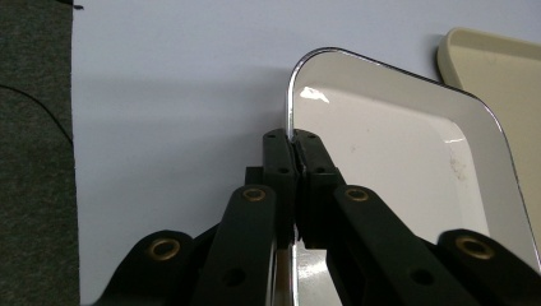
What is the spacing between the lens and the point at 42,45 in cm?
68.8

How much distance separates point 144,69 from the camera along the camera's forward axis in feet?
0.393

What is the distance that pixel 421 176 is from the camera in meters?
0.164

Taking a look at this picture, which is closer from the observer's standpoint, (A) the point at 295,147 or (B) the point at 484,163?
(A) the point at 295,147

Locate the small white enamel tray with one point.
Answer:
[394, 147]

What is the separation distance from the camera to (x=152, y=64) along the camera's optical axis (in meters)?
0.122

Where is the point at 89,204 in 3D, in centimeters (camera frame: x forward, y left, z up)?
(9.6, 6.3, -1.8)

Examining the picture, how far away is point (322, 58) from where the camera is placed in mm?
123

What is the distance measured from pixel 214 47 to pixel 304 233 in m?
0.101

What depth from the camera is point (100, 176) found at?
100 mm

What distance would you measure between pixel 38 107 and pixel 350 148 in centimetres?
77.1

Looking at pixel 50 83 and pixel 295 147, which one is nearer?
pixel 295 147

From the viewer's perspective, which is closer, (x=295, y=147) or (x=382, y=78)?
(x=295, y=147)

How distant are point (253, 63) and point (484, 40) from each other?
21.3 cm

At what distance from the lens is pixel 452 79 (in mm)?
194

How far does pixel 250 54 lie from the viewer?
0.145 meters

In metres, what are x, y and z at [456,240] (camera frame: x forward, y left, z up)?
(0.060, -0.040, -0.019)

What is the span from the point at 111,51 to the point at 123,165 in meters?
0.051
